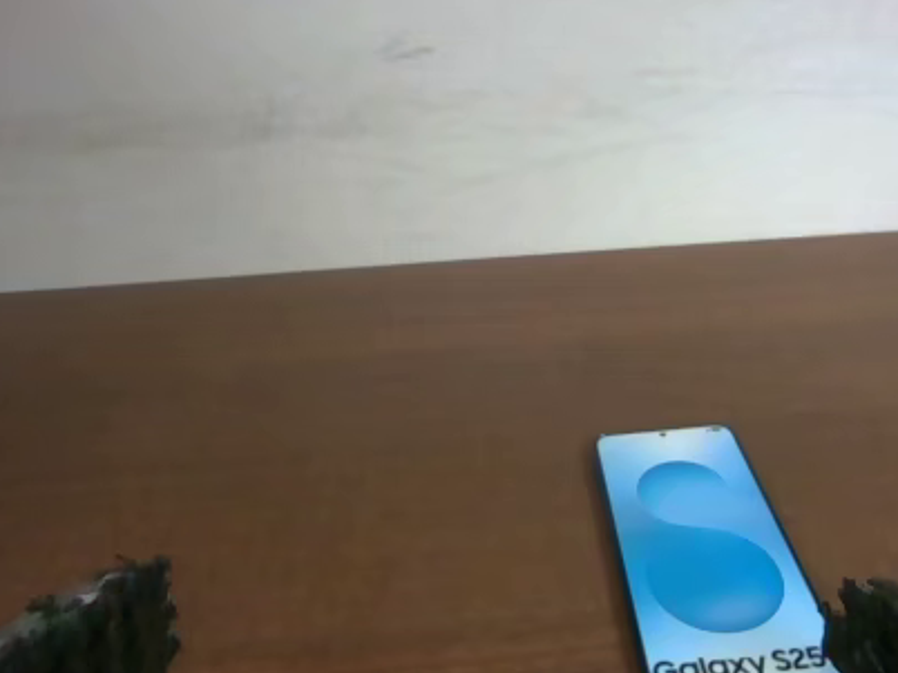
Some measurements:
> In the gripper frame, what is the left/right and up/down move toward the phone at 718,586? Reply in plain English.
To line the gripper up with the phone at 718,586 in its own frame, it should move 8.4 centimetres right and 14.8 centimetres down.
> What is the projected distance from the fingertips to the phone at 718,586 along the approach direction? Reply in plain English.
Along where the gripper points, the separation between its tips and the phone at 718,586 is 15.8 centimetres.
